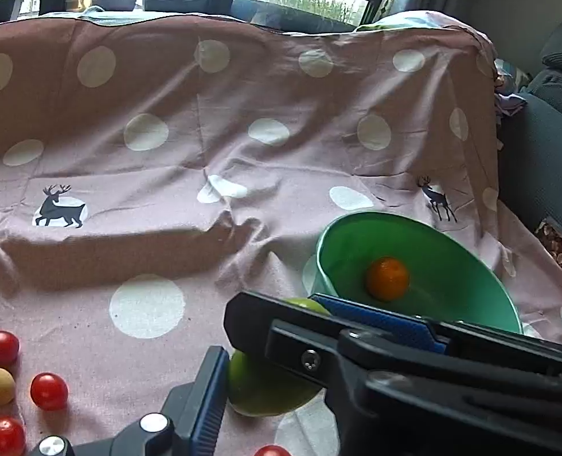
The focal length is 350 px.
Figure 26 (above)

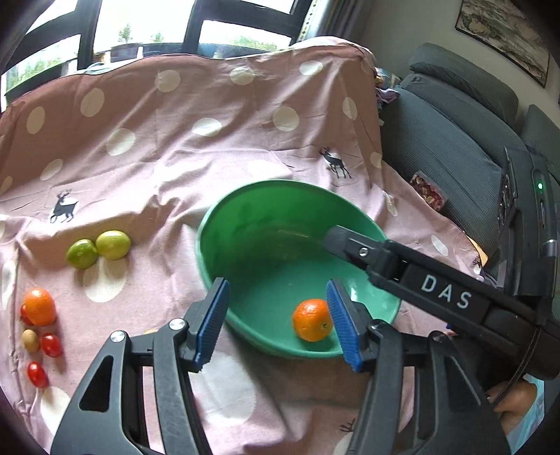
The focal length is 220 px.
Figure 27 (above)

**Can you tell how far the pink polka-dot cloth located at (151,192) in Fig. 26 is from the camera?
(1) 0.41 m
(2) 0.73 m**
1

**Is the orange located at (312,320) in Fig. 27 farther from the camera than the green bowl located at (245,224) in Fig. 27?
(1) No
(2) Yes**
1

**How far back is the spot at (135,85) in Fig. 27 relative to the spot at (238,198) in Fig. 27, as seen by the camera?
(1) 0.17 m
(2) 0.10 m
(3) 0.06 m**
2

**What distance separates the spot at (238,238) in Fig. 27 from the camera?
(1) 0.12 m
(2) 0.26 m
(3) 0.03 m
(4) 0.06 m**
2

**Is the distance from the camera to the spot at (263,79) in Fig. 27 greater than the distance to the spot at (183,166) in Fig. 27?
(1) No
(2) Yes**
2

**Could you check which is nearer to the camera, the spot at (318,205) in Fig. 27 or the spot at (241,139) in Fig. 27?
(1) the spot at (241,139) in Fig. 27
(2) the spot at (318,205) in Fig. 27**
2

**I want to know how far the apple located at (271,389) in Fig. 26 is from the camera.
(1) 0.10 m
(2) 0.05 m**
1

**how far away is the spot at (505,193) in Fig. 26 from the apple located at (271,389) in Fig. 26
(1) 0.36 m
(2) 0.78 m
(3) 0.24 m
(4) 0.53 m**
2

